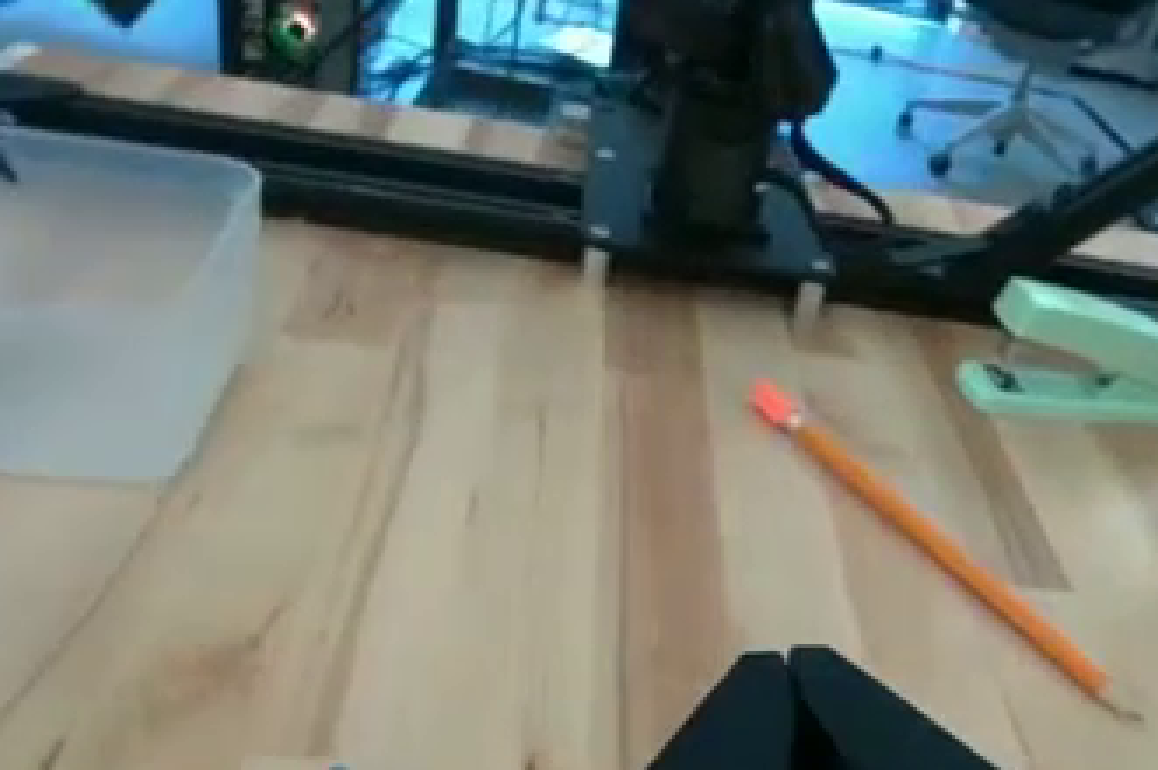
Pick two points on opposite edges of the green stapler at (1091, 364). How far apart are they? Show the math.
Physical size ≈ 5.6 cm
Edges: (1087, 421), (1097, 299)
Apparent size = √((1097 − 1087)² + (421 − 299)²) = 122 px
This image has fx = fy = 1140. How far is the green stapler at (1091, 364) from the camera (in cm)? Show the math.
Distance = focal length × physical size ÷ apparent size = 1140 × 5.6 ÷ 122 = 52.3 cm
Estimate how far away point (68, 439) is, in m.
0.35
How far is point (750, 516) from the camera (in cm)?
41.3
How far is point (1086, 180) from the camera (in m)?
0.56
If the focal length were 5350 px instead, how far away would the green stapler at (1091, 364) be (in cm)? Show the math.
Distance = focal length × physical size ÷ apparent size = 5350 × 5.6 ÷ 122 = 245.6 cm
